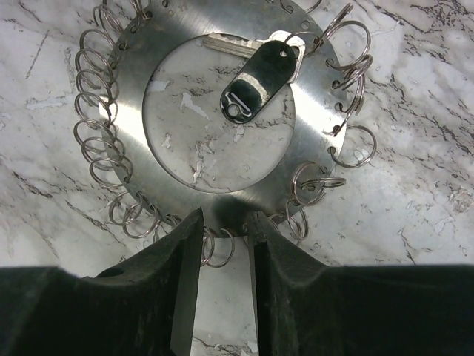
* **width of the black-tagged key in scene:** 0.9 inches
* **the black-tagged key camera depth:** 6.0 inches
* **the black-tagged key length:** 1.9 inches
